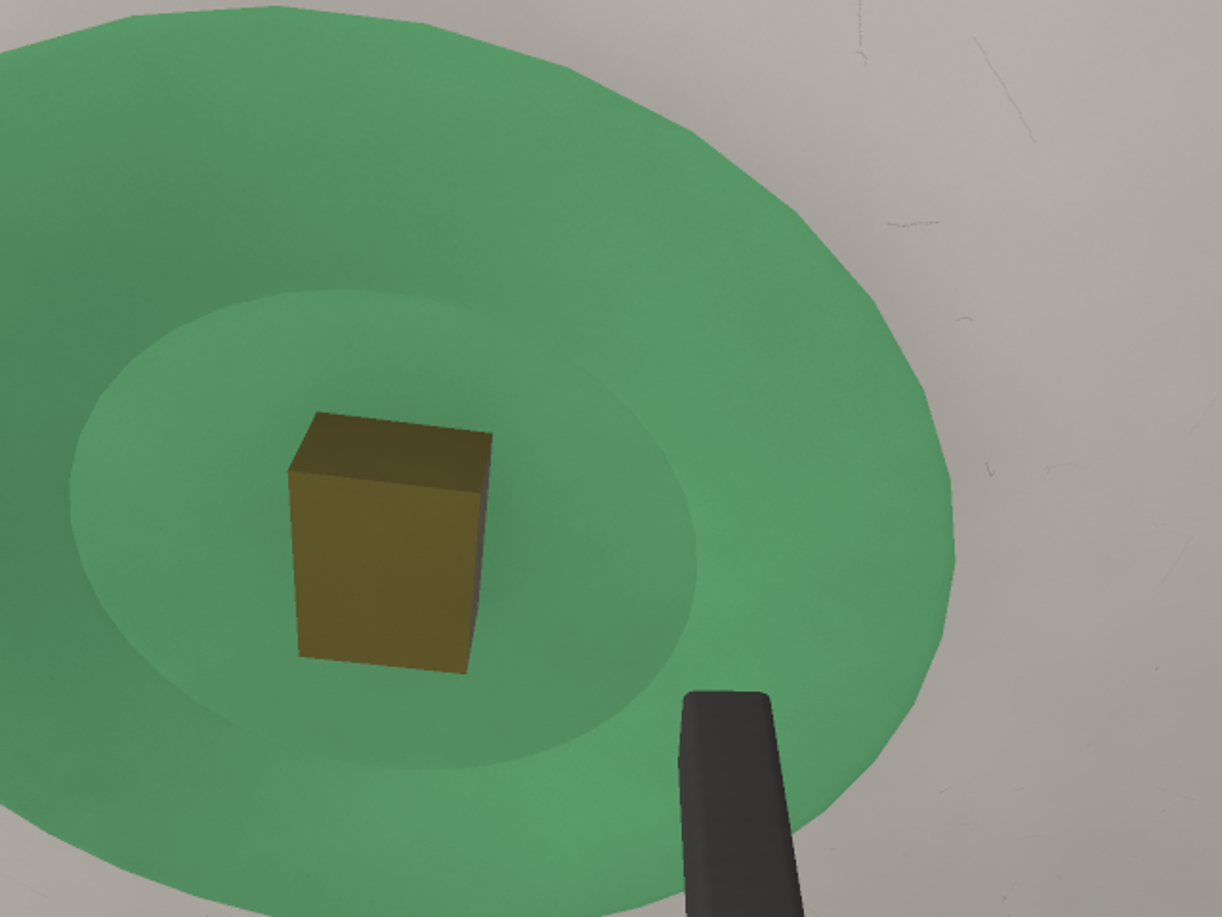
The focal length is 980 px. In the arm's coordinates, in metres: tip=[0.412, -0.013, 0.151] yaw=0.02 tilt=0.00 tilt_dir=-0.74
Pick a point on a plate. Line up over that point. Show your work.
Plate: pixel (447, 293)
Spot straight below the gripper: (436, 340)
Gap right in the picture ≈ 0.003 m
Gap up in the picture ≈ 0.011 m
Picture right, in the arm's axes = (cos(yaw), sin(yaw)) = (cos(0.02), sin(0.02)) = (1.000, 0.020)
Picture up, in the arm's axes = (-sin(yaw), cos(yaw)) = (-0.020, 1.000)
Move = gap right · picture right + gap up · picture up = 0.003 · (1.000, 0.020) + 0.011 · (-0.020, 1.000) = (0.003, 0.011) m
Goal = tip + move = (0.412, -0.013) + (0.003, 0.011) = (0.415, -0.002) m
Length of the move = √(0.003² + 0.011²) = 0.011 m
Lined up already (within 0.02 m)? 0.011 < 0.02, so yes
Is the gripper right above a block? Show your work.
Block: pixel (388, 541)
Spot straight below the gripper: (436, 340)
Gap right in the picture ≈ -0.010 m
Gap up in the picture ≈ -0.034 m
Picture right, in the arm's axes = (cos(yaw), sin(yaw)) = (cos(0.02), sin(0.02)) = (1.000, 0.020)
Picture up, in the arm's axes = (-sin(yaw), cos(yaw)) = (-0.020, 1.000)
Move = gap right · picture right + gap up · picture up = -0.010 · (1.000, 0.020) + (-0.034) · (-0.020, 1.000) = (-0.009, -0.034) m
Goal = tip + move = (0.412, -0.013) + (-0.009, -0.034) = (0.403, -0.047) m
Length of the move = √((-0.009)² + (-0.034)²) = 0.035 m
Lined up (within 0.02 m)? 0.035 ≥ 0.02, so no
